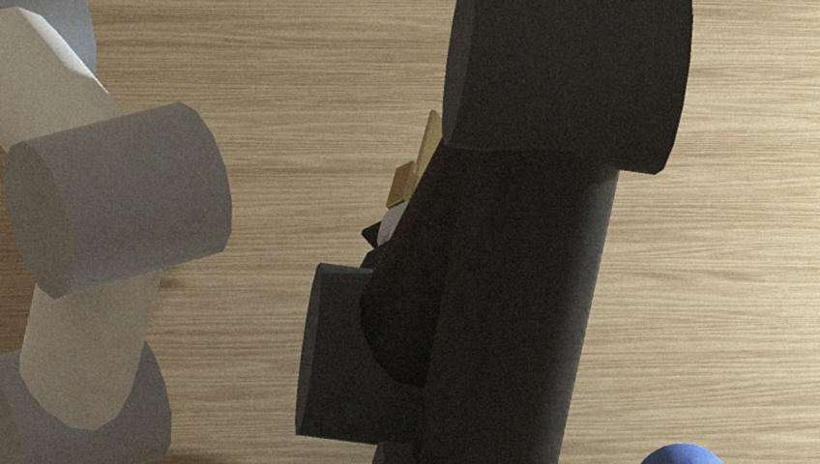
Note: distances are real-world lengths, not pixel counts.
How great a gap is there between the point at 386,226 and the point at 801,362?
1.033ft

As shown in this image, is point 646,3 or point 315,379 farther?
point 315,379

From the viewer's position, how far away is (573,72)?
1.621m

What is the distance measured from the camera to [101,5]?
2.253 metres

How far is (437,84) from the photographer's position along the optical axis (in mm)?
2253

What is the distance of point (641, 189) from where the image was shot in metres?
2.208

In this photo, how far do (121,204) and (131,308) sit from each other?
0.088 meters

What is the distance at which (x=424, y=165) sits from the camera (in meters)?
2.064

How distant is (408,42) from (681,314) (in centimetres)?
31.4

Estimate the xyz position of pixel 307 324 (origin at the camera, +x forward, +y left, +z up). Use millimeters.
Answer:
(1936, 65, -58)

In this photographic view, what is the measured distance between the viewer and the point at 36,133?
63.40 inches

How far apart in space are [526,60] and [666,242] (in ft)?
1.893

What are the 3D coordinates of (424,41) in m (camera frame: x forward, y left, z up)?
(2.285, -0.011, 0.141)

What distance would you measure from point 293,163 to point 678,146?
0.289 meters

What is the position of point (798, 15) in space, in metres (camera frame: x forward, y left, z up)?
(2.380, -0.299, 0.166)

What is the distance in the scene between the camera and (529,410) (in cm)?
172.1

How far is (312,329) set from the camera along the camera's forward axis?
74.08 inches

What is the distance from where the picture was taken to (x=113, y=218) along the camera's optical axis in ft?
5.037

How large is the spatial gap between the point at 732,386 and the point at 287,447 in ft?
1.036

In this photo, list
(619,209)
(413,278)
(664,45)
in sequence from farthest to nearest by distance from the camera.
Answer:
1. (619,209)
2. (413,278)
3. (664,45)

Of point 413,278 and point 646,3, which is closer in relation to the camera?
point 646,3

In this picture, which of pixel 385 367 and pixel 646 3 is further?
pixel 385 367

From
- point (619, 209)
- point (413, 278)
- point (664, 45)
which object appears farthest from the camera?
point (619, 209)
